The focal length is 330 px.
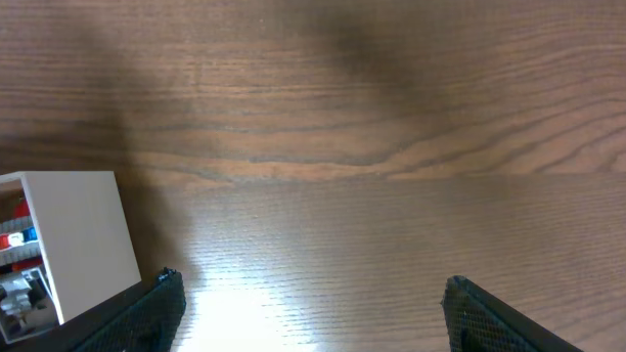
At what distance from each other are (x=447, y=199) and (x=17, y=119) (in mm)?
389

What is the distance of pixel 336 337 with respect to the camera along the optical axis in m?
0.30

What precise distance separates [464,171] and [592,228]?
141mm

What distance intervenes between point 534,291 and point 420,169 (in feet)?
0.53

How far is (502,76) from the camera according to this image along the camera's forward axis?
0.32 m

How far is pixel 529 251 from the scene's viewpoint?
31.6cm

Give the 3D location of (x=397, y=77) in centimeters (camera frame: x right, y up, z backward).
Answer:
(7.8, 9.1, -30.8)

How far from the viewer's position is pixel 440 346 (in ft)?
1.02

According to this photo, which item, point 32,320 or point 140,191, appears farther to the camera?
point 140,191

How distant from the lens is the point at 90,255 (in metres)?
0.23

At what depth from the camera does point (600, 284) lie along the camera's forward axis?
32.1cm

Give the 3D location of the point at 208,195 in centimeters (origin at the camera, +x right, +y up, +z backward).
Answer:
(-9.3, -1.8, -29.5)

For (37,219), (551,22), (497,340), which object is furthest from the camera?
(551,22)

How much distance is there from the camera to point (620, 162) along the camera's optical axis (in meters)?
0.32

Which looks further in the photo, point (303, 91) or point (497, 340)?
point (303, 91)

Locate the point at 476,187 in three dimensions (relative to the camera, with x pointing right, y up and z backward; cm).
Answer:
(15.4, -1.1, -31.3)

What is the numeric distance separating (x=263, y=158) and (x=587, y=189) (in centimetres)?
31.3

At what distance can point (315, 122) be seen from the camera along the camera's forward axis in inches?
11.90

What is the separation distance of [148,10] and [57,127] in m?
0.13

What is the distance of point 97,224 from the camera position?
244 mm

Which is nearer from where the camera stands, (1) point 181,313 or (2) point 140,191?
(1) point 181,313

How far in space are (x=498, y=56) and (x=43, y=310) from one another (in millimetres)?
416

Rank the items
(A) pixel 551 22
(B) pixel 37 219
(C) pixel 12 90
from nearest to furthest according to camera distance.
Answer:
(B) pixel 37 219
(C) pixel 12 90
(A) pixel 551 22
